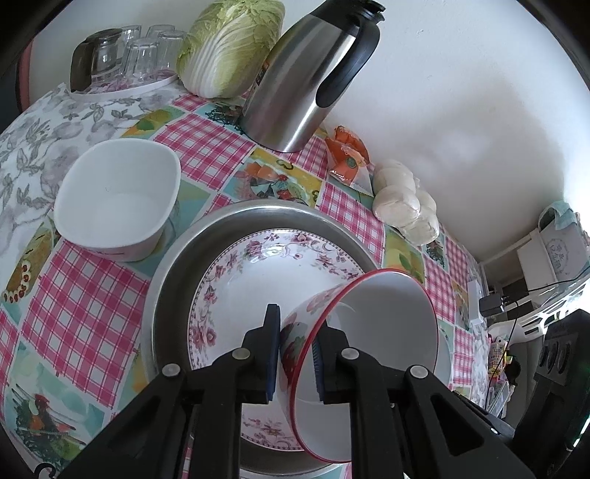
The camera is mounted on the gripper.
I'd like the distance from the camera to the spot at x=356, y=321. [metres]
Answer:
0.150 m or so.
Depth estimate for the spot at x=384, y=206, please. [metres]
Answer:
Somewhere near 0.338 m.
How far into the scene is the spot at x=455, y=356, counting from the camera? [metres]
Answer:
Roughly 0.338 m.
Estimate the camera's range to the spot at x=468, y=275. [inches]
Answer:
It's roughly 20.0 in from the lens.
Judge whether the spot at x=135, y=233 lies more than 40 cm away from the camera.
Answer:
no
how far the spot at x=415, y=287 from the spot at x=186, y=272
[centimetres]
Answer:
Roughly 14.6 cm.
